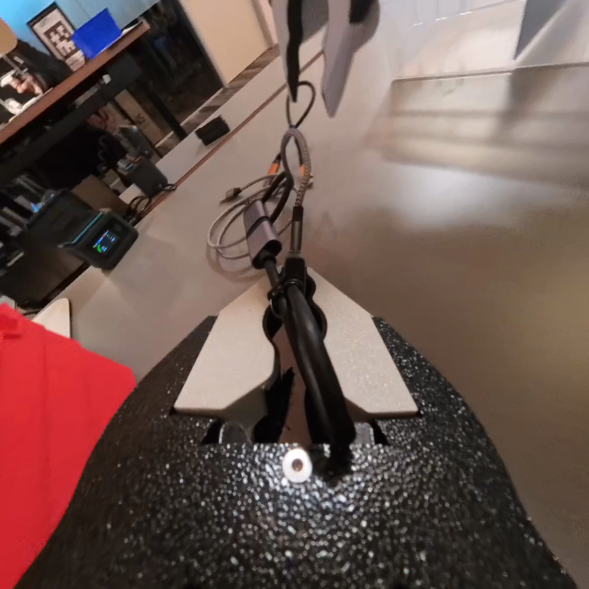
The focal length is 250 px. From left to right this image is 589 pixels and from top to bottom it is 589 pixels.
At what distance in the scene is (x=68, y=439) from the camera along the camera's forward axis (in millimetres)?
123

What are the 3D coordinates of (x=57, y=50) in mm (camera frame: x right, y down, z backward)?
(-1601, -1650, -1671)

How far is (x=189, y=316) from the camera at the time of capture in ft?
0.793

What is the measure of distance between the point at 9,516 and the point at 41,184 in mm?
2152

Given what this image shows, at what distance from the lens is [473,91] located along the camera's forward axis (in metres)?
0.252

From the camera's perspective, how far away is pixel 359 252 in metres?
0.204

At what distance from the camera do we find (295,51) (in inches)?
8.62

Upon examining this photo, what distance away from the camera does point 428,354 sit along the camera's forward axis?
0.477 ft

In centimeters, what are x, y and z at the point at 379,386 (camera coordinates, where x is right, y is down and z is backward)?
(2.4, 2.6, -7.0)

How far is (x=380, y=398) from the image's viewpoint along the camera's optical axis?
6.7 centimetres

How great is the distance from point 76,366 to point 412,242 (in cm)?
25.9

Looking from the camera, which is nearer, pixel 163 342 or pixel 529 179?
pixel 529 179

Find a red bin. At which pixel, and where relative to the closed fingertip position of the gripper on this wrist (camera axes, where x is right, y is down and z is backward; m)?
(48,414), offset (-0.126, 0.076, 0.026)

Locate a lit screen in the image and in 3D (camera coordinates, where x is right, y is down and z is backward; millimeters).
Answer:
(102, 239), at (-262, -75, -337)

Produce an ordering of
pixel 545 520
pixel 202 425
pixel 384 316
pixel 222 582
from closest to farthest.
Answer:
pixel 222 582 < pixel 202 425 < pixel 545 520 < pixel 384 316

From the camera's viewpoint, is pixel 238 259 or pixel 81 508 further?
pixel 238 259

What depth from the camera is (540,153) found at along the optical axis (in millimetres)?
186

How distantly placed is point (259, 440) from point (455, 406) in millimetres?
127

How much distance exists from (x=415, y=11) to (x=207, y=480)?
0.408m
